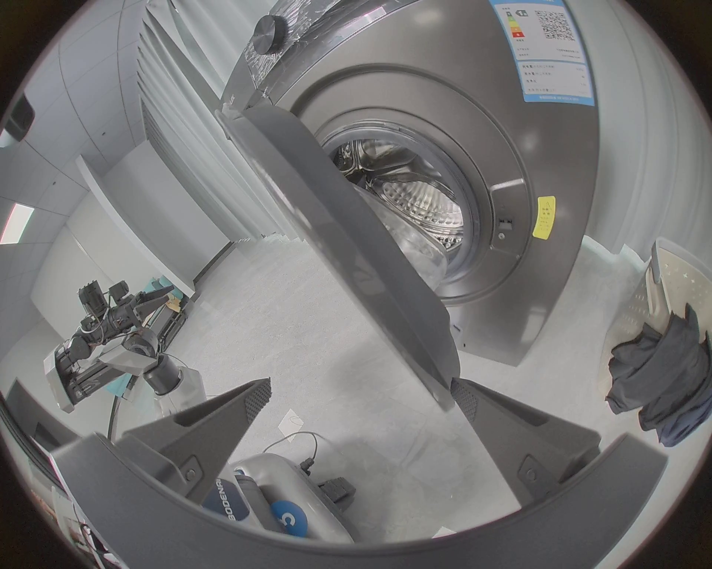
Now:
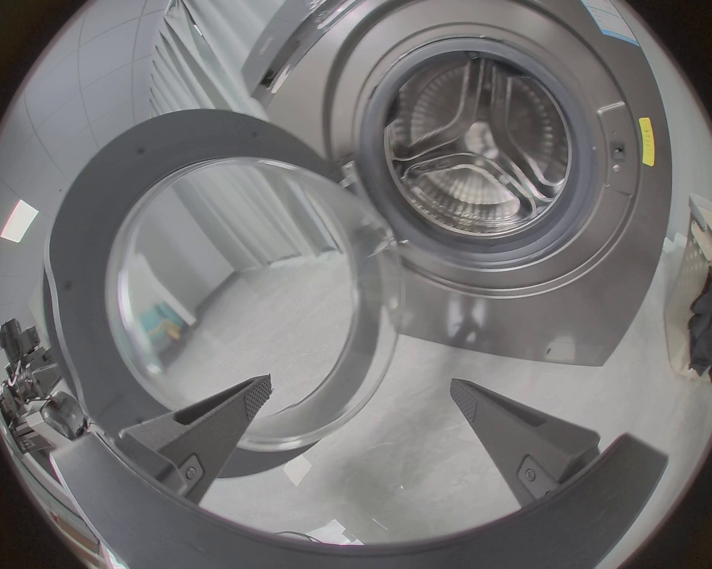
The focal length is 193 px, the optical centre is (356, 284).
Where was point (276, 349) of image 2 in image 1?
[268, 320]
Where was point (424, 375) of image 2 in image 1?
[376, 349]
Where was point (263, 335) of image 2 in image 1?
[258, 307]
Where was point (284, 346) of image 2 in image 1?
[275, 317]
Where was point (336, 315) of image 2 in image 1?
[318, 293]
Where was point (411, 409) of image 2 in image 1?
[363, 374]
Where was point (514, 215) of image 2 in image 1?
[460, 230]
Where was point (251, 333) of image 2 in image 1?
[247, 305]
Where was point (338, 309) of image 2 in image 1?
[320, 287]
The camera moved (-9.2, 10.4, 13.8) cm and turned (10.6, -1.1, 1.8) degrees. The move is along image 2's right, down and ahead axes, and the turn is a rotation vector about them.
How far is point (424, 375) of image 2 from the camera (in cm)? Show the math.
In image 1: (376, 349)
Lens distortion: too large to triangulate
Estimated depth ≈ 49.3 cm
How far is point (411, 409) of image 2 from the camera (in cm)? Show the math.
In image 1: (363, 374)
Lens distortion: too large to triangulate
Estimated depth ≈ 43.7 cm
